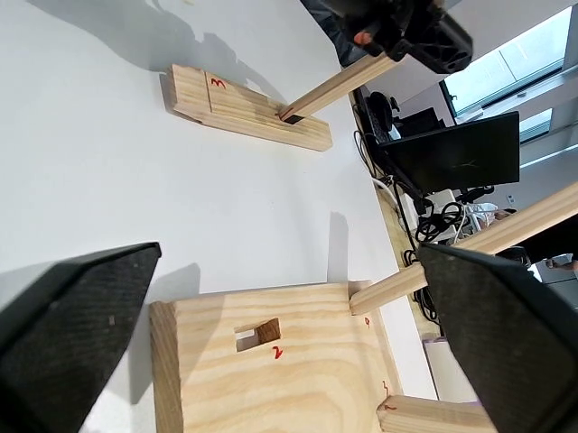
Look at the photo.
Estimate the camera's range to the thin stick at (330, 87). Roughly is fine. About 25 cm
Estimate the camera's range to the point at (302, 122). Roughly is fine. About 32 cm
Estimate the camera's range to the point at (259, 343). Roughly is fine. About 18 cm
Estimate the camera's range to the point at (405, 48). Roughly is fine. About 18 cm
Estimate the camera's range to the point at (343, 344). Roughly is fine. About 22 cm
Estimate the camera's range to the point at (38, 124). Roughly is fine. About 13 cm
